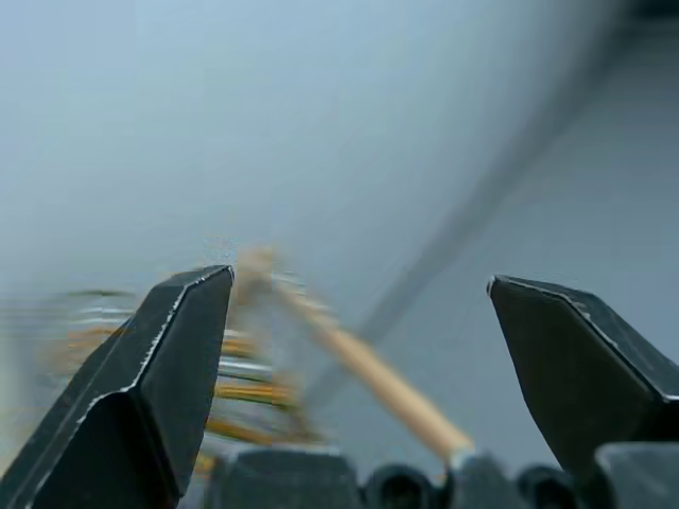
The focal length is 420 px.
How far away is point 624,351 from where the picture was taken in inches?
2.56

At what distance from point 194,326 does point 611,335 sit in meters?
0.072

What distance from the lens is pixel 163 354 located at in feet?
0.211

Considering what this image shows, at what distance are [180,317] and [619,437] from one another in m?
0.072

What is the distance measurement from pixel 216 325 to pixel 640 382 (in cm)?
7.9

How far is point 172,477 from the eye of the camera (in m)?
0.065

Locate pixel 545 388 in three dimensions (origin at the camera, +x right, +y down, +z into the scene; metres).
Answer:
(0.040, 0.026, 0.079)

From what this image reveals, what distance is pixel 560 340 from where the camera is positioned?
76 millimetres

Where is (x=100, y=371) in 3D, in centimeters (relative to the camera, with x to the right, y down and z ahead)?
(-3.4, 1.7, 6.1)

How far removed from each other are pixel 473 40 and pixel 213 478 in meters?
0.928

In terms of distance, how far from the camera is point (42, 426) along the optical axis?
0.055m

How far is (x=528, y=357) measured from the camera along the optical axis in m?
0.087

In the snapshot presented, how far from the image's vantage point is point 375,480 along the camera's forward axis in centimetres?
6.1

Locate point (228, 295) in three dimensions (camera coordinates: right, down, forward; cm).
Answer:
(-2.7, 1.1, 10.6)

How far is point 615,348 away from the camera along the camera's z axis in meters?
0.065

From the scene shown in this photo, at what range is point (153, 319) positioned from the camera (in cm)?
6.9
